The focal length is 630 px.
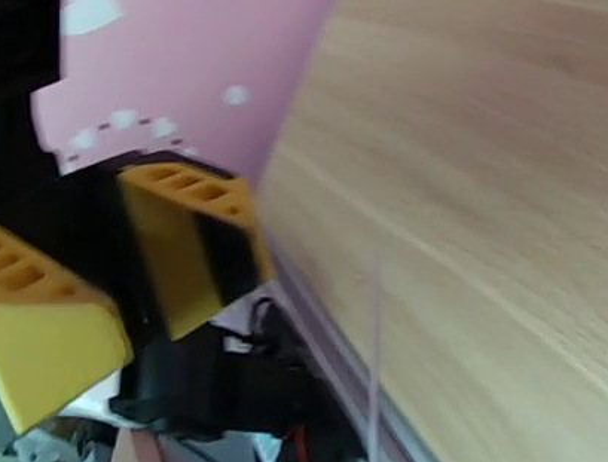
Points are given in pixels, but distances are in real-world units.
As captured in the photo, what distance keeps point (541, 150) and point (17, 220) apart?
0.885 feet

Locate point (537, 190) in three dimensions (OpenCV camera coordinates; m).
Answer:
(0.126, -0.023, 0.326)

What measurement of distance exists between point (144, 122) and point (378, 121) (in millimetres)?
311

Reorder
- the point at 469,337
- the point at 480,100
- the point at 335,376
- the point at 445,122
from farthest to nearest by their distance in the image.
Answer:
1. the point at 335,376
2. the point at 445,122
3. the point at 480,100
4. the point at 469,337

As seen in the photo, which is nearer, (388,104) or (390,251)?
(390,251)

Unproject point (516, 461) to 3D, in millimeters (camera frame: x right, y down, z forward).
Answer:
(108, 117, 293)

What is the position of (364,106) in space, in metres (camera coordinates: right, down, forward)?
(0.050, -0.105, 0.520)

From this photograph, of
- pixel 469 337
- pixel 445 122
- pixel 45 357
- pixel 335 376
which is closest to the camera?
pixel 45 357

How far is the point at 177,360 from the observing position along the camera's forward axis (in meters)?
0.414

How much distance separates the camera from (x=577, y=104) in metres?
0.313

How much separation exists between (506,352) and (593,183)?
0.102m

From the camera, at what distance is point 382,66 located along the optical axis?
509mm

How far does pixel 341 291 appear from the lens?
0.481 metres

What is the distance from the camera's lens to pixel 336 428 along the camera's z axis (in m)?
0.432

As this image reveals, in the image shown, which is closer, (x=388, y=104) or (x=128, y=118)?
(x=388, y=104)

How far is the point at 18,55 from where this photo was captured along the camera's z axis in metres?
0.173

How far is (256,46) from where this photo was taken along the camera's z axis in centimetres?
69.3

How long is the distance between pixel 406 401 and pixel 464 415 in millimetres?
54

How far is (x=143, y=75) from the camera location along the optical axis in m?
0.668

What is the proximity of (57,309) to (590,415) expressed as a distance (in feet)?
0.784

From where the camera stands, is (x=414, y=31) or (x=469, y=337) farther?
(x=414, y=31)

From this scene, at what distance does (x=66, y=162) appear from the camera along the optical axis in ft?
2.221

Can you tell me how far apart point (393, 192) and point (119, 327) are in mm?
341
